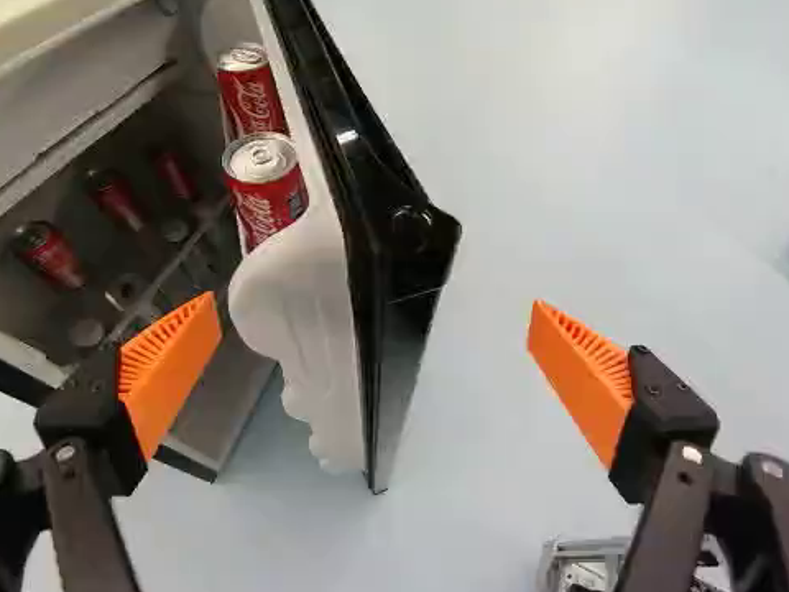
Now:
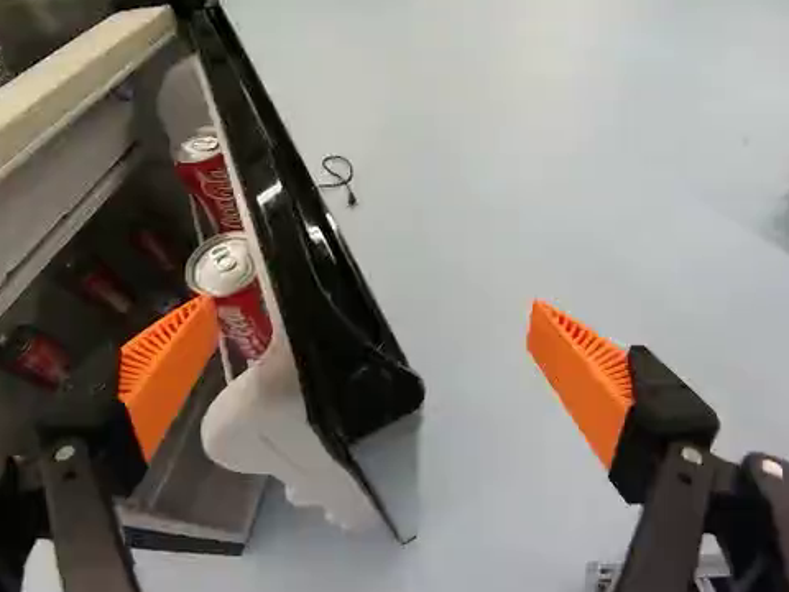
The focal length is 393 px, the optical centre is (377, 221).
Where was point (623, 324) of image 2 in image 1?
[617, 328]
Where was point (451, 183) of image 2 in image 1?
[467, 169]
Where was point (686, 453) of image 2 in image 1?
on the gripper
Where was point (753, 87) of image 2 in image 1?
[787, 121]
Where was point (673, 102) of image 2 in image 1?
[703, 123]
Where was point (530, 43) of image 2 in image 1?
[568, 44]
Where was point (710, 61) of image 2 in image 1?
[748, 89]
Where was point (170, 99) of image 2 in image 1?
[214, 15]
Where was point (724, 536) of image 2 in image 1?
on the gripper
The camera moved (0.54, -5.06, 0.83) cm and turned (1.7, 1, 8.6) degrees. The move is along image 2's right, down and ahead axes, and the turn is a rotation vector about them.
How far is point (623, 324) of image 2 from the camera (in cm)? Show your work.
Same point in image 1: (617, 328)
Lens distortion: small
Corrected for the turn = (617, 328) rotated by (-1.7, -1, -8.6) degrees = (623, 303)
Parallax in y = 303 - 324 = -21 px
Pixels from centre = 303 - 221 = 82 px
Depth = (focal length × move down - pixels from centre × move ahead) / parallax = (393 × (-5.06) - 82 × 0.83) / (-21) = (-1988.58 - 68.06) / (-21) = -2056.64 / (-21) = 97.9 cm
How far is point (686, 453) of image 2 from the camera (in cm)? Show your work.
Same point in image 1: it moves with the camera, so can't triangulate
Depth by eye ≈ 10.5 cm
